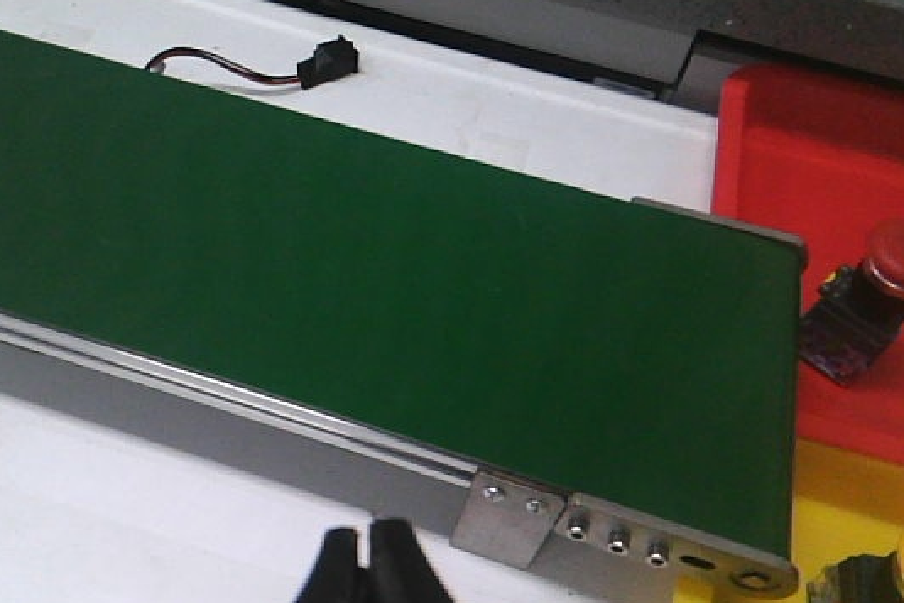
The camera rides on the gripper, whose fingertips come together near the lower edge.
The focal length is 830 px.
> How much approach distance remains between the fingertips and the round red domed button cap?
The round red domed button cap: 257 millimeters.
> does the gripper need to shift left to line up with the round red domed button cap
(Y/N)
N
